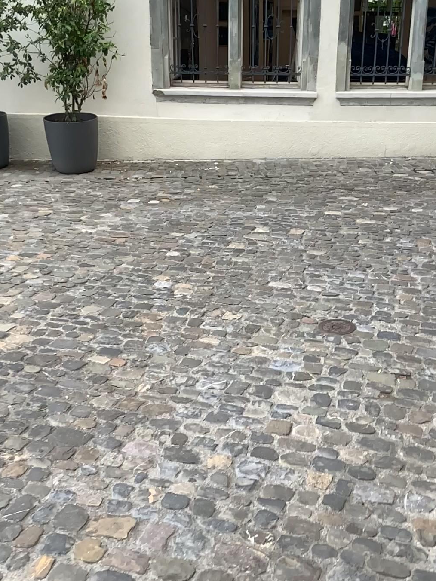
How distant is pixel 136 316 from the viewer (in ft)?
12.0

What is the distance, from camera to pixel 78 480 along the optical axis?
2.41 m

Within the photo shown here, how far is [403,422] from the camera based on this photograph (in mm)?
2653

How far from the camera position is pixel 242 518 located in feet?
7.19

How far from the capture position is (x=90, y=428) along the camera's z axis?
2.71 metres

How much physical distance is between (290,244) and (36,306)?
1737 mm

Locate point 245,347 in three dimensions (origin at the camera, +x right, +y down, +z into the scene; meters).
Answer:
(0.13, 0.27, 3.28)

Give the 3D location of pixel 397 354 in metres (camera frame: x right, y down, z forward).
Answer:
(0.83, 0.30, 3.17)

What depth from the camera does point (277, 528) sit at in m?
2.14

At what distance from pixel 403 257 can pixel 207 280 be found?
1.28 m

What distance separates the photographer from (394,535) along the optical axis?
2106 millimetres

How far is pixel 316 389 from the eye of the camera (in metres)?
2.90

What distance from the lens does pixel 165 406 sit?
2834mm

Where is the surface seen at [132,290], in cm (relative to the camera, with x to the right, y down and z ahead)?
(-49, 0, 399)
